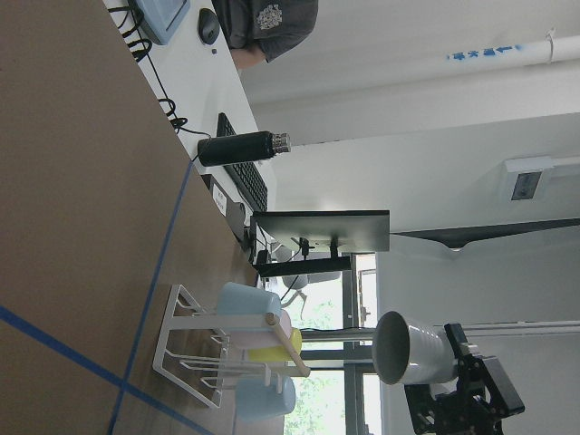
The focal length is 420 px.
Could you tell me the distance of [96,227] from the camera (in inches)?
19.72

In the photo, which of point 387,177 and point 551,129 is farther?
point 387,177

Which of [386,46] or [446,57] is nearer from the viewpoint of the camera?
[446,57]

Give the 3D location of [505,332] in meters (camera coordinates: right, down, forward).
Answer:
(0.615, 0.322, 1.207)

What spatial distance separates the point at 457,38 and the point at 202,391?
2522mm

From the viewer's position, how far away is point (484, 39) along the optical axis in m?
2.487

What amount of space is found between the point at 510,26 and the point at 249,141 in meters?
2.193

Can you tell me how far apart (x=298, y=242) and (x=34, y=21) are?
873 mm

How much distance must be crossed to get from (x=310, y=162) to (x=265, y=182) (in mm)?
914

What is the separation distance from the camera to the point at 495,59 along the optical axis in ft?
7.328

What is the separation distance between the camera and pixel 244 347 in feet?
2.329

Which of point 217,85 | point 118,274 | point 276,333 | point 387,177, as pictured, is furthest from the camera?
point 387,177

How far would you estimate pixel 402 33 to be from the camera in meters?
2.533

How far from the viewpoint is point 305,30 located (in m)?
1.690

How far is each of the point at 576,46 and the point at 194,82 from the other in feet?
6.896

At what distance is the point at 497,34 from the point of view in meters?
2.476

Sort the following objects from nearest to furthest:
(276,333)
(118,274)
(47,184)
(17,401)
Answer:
(17,401)
(47,184)
(118,274)
(276,333)

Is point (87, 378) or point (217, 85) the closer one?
point (87, 378)

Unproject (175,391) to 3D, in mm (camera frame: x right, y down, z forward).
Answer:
(-176, 264, 645)

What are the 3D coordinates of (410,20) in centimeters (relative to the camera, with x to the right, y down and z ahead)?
(69.9, -116.9, 246.5)

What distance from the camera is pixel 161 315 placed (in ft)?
2.054

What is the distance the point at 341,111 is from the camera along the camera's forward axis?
8.052ft

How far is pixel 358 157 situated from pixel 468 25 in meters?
1.018
